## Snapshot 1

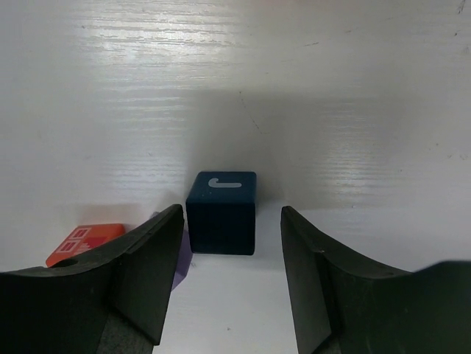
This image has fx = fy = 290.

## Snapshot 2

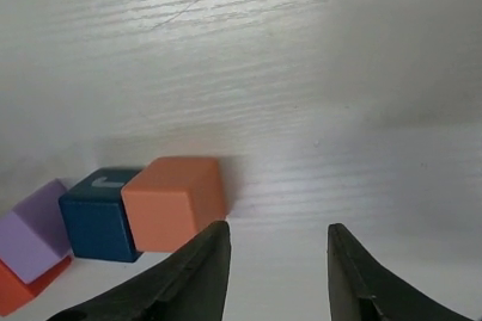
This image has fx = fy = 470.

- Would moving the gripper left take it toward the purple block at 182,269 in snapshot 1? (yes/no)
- yes
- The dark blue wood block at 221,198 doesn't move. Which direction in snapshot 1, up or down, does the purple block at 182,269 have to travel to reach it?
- up
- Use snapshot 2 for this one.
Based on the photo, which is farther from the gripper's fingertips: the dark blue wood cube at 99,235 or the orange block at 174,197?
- the dark blue wood cube
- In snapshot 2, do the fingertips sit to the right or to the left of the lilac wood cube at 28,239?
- right
